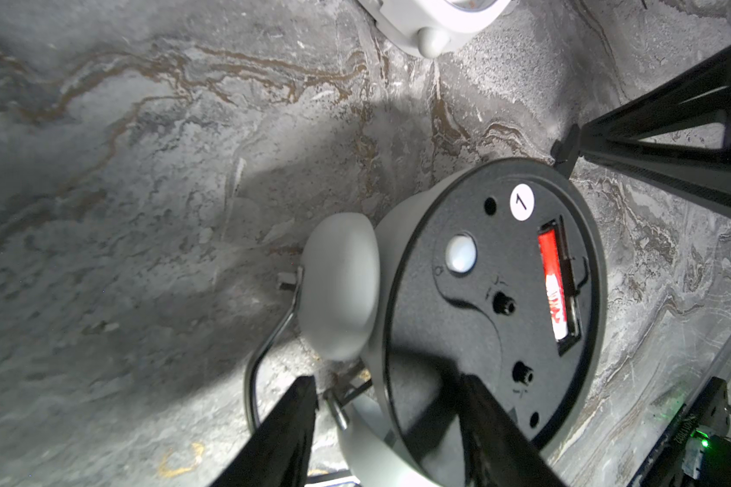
Q1. On which side of the sticker at (522, 202), right or left as the camera sees it, should a brace go so it doesn't tip when the gripper pushes it sideways?
a. left b. right
A1. b

Q2. Should the operator aim the camera further right or left to push the red battery at (555, 286) out of the frame sooner?
a. right b. left
A2. b

